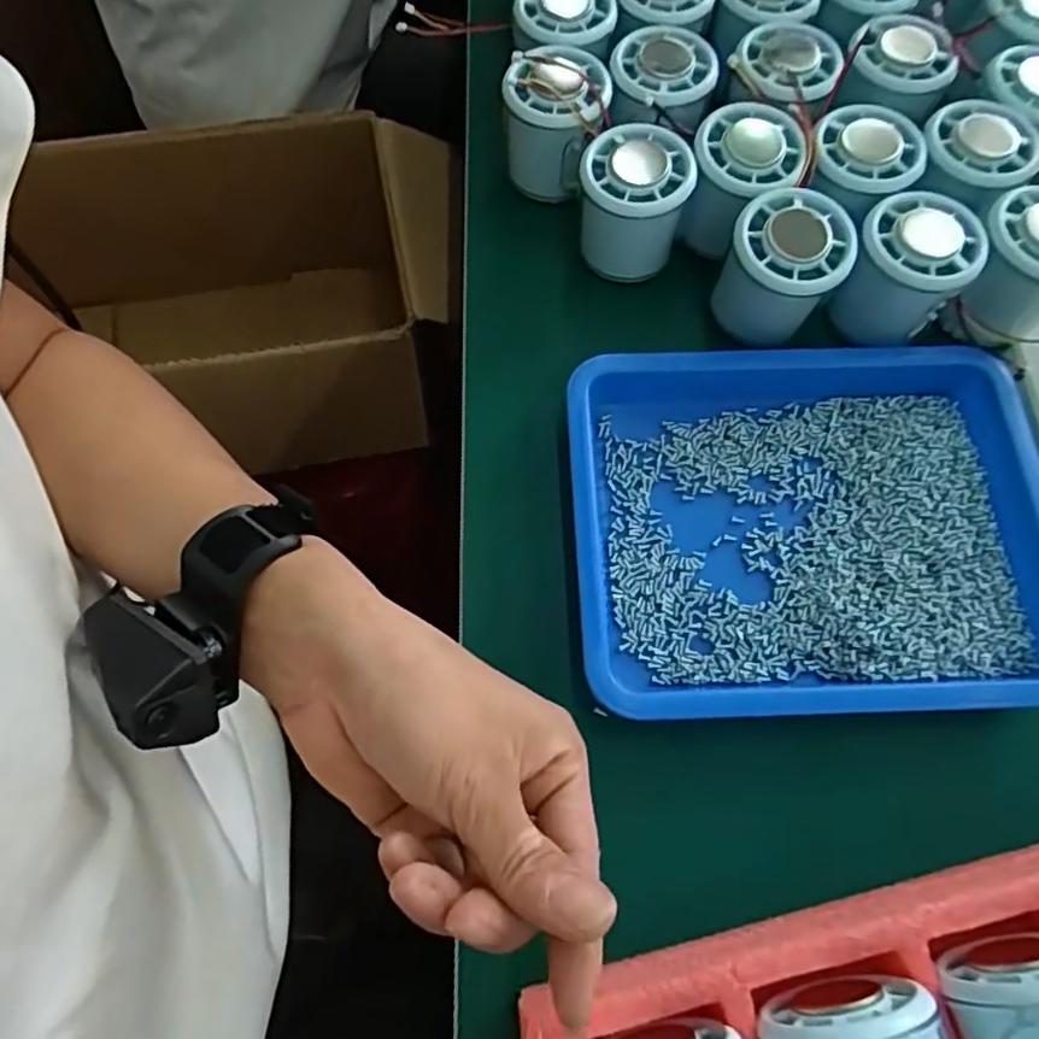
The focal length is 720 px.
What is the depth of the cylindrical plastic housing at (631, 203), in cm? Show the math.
Edge pixels: (637, 123), (637, 282)
True span ≈ 8.4 cm
Apparent span = 282 - 123 = 159 px
Distance from the camera = focal length × true span / apparent span = 720 × 8.4 / 159 = 38.0 cm
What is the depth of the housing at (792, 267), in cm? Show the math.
Edge pixels: (837, 203), (720, 329)
True span ≈ 8.7 cm
Apparent span = √((837 - 720)² + (329 - 203)²) = 172 px
Distance from the camera = focal length × true span / apparent span = 720 × 8.7 / 172 = 36.4 cm
